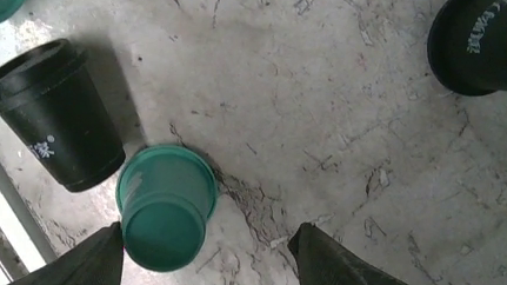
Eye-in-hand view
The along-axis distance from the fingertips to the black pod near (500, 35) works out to 29 mm.
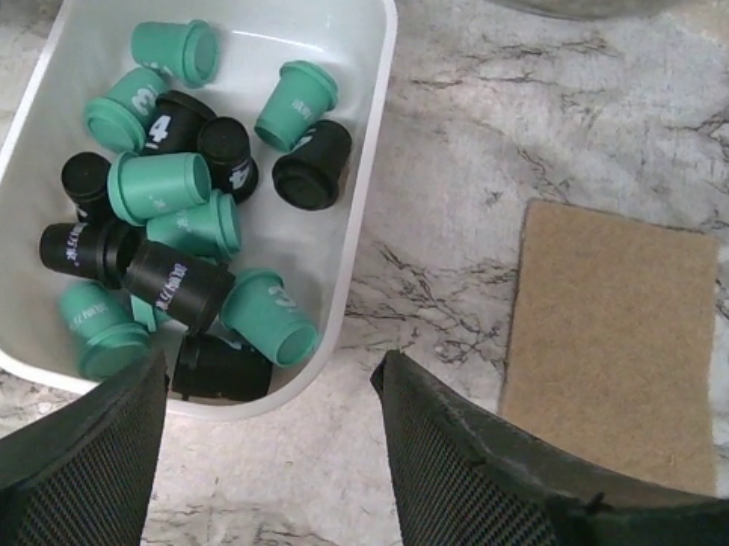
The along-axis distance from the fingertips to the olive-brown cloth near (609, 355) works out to 88 mm.
